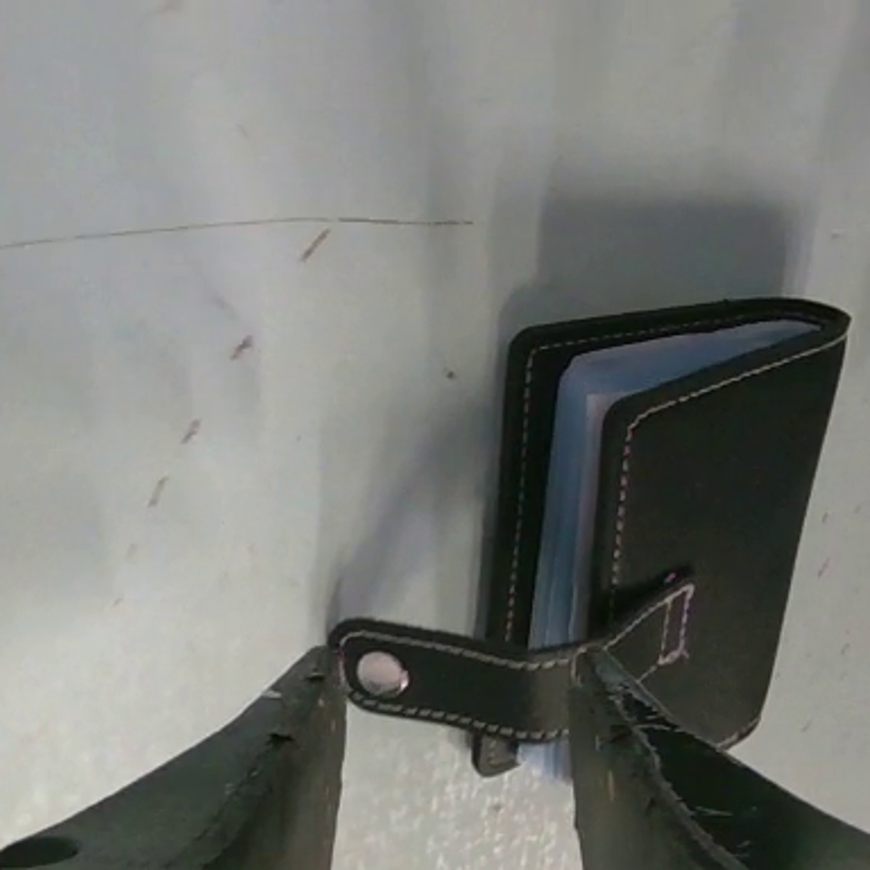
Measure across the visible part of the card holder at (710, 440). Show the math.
Real size: about 8.2 cm
Edge pixels: (531, 742), (628, 316)
Apparent size = sqrt((628 - 531)^2 + (742 - 316)^2) = 437 px
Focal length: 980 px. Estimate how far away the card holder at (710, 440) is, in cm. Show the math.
Depth = focal length * real size / apparent size = 980 * 8.2 / 437 = 18.4 cm
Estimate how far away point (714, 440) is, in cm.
18.4
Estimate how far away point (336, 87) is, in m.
0.141
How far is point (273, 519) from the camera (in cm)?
16.9
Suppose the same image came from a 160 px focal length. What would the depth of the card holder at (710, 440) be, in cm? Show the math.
Depth = focal length * real size / apparent size = 160 * 8.2 / 437 = 3.0 cm
